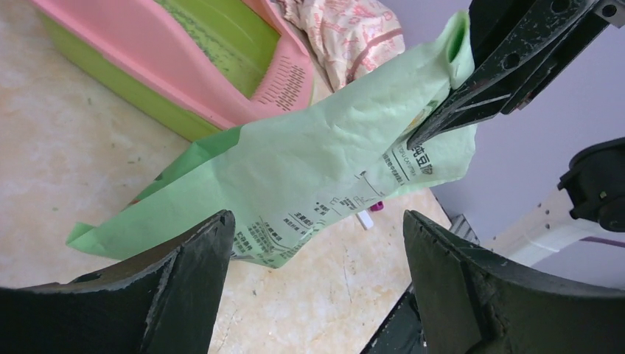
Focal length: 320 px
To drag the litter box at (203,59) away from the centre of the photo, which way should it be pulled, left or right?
Left.
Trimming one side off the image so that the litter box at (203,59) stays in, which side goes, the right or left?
Right.
